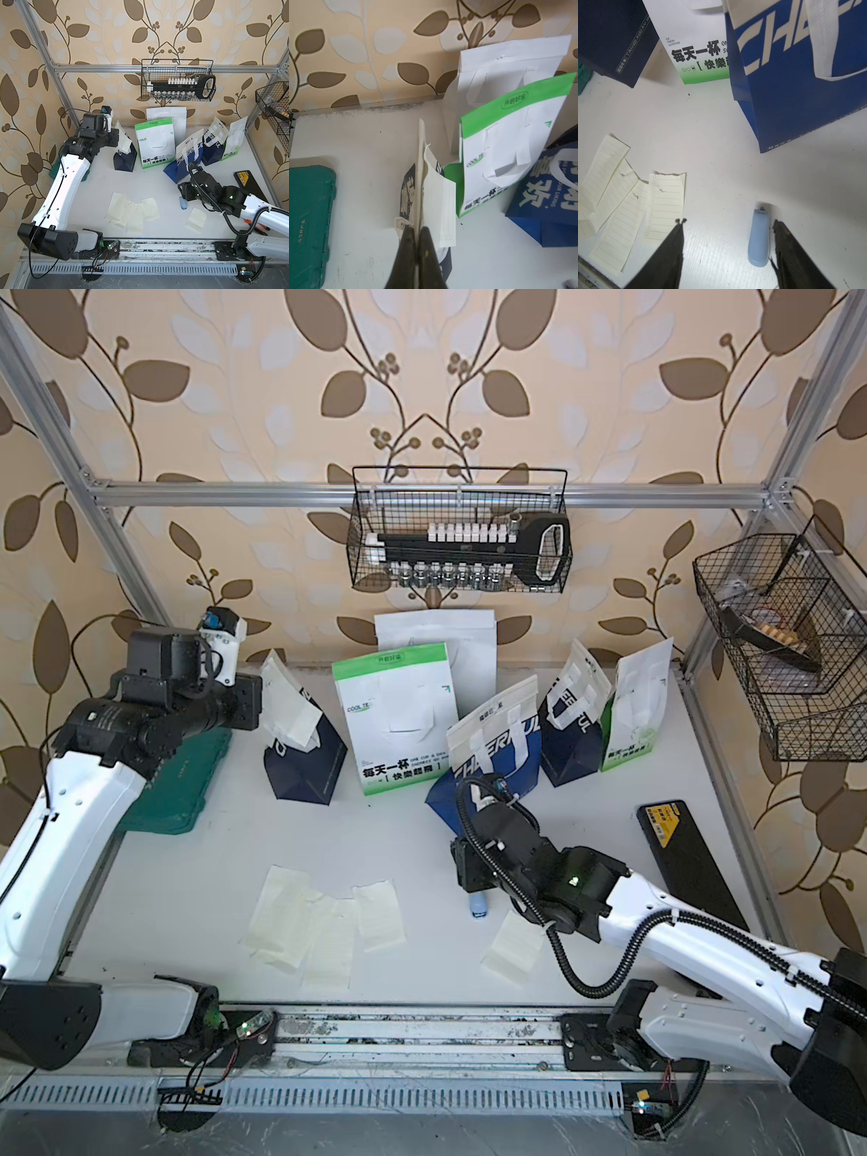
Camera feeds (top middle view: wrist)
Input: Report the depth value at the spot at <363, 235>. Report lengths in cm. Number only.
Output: 36.3
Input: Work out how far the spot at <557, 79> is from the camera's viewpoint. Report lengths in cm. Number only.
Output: 25.8
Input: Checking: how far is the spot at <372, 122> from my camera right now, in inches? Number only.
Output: 19.4
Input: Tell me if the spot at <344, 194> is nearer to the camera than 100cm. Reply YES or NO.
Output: YES
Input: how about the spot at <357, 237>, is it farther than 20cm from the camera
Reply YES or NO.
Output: YES
